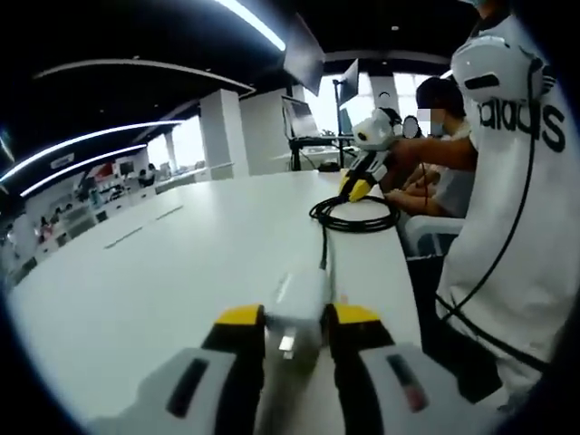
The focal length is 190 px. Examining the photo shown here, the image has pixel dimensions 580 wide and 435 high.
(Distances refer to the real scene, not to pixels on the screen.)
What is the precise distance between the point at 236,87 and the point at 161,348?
212.10 inches

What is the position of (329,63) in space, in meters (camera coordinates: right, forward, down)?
(0.838, 3.339, -3.581)

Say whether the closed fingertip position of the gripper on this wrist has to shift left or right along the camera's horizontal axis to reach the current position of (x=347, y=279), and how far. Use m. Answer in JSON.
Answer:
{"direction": "right", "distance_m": 0.053}

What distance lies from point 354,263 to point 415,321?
0.305 ft

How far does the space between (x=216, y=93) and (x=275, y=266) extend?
16.479 ft

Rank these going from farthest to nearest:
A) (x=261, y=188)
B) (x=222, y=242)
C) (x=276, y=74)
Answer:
1. (x=276, y=74)
2. (x=261, y=188)
3. (x=222, y=242)

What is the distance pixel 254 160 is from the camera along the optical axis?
5481 millimetres

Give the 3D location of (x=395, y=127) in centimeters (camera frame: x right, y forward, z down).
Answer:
(21.3, 32.5, -18.7)

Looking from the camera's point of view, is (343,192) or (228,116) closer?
(343,192)

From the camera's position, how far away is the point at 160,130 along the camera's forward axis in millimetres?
4947

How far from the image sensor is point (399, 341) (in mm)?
94

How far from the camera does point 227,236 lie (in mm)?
292

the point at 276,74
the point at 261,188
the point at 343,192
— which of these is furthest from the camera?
the point at 276,74

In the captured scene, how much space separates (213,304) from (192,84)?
4.79 meters

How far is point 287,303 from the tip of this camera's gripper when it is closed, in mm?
26

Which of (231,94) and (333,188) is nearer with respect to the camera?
(333,188)

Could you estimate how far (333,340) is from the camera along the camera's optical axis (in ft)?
0.26

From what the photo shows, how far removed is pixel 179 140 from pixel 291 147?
6074 millimetres

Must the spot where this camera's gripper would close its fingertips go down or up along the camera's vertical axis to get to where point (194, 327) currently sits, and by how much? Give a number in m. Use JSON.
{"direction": "down", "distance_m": 0.043}

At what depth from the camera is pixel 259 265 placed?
20.9cm

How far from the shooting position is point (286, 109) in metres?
0.84

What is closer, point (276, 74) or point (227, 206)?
point (227, 206)

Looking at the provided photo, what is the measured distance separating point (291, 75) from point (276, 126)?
15.043ft

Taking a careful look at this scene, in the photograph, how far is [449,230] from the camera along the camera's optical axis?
374 millimetres

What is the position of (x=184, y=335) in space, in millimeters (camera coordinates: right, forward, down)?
(-90, 116, 98)

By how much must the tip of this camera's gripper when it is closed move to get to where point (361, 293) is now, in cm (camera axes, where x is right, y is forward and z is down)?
(6.0, 2.3, 1.5)

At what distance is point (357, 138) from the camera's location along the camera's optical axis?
370 mm
